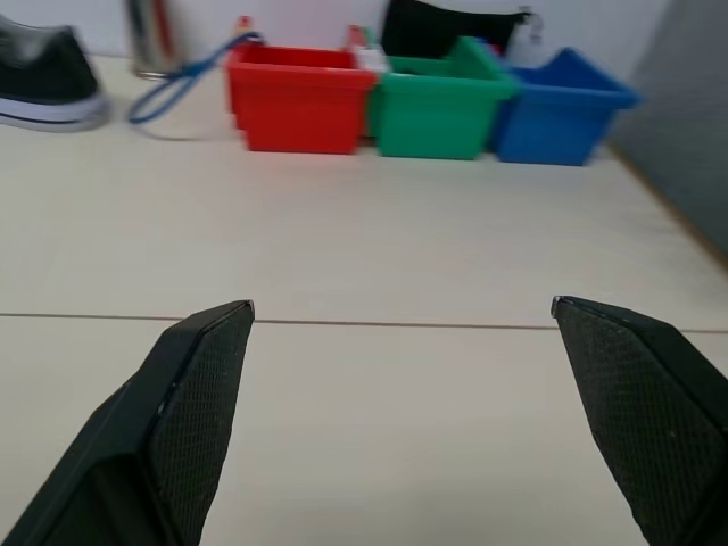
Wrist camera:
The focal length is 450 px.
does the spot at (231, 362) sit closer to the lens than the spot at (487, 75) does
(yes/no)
yes

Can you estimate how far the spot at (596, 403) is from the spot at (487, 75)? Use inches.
17.7 in

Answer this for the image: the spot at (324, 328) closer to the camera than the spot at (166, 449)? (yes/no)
no

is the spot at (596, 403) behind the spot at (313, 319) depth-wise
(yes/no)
no

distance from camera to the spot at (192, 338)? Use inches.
2.9 in

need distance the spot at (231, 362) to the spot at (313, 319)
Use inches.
7.3 in

